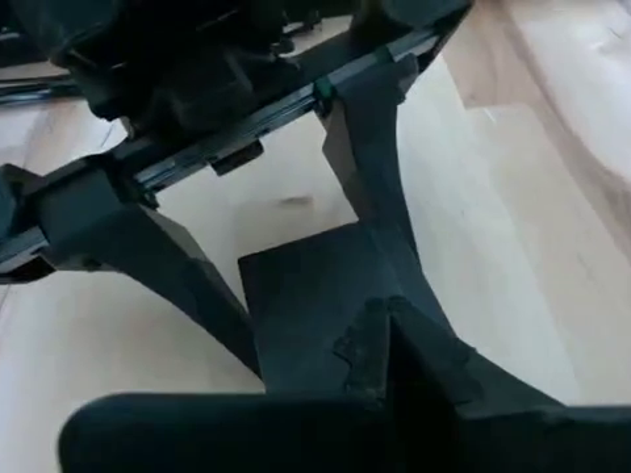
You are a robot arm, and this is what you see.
Prompt: Does pixel (550, 135) sit beyond the 18 inches mark from the camera?
Response: nope

Prompt: Which is nearer to us in this shot, pixel (237, 373) or pixel (359, 105)?
Response: pixel (359, 105)

Prompt: Less than 4 inches between the lens and pixel (490, 388)?
Response: yep

Prompt: Pixel (41, 356) closer than pixel (184, 157)?
Response: nope

Prompt: what depth is pixel (584, 24) at
(Unit: inches)
Response: about 9.7 inches

Prompt: What's the as-the-crow-flies distance from pixel (550, 135) to pixel (584, 24), in inches?
Response: about 4.1 inches

